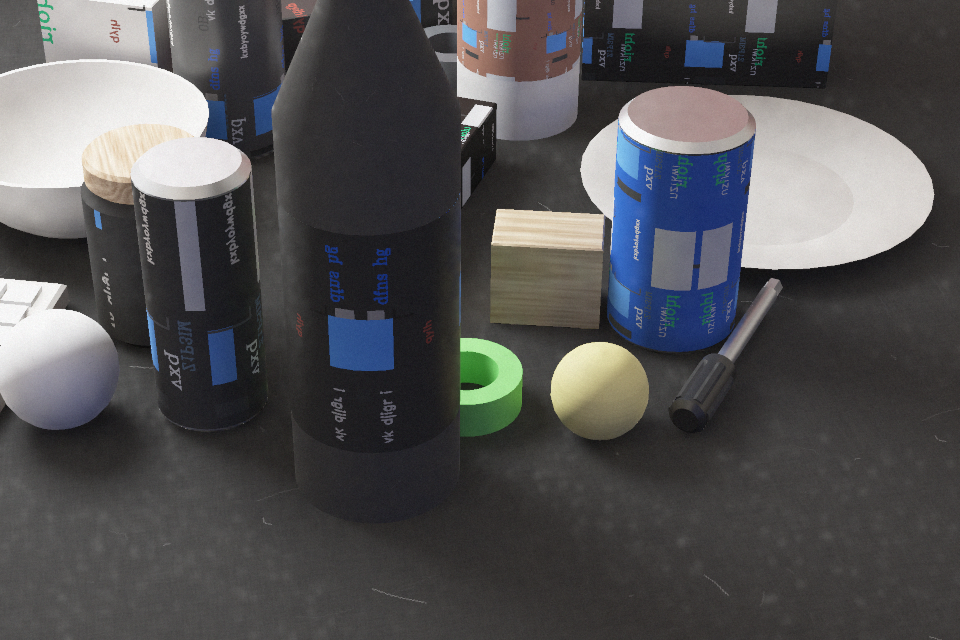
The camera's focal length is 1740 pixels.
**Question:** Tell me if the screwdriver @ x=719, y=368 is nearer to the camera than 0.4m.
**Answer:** no

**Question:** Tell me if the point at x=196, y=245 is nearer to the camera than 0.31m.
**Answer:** no

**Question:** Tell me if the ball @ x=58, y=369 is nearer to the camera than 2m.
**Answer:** yes

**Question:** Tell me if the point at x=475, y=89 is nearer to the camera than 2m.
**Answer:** yes

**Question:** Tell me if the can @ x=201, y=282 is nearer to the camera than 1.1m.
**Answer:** yes

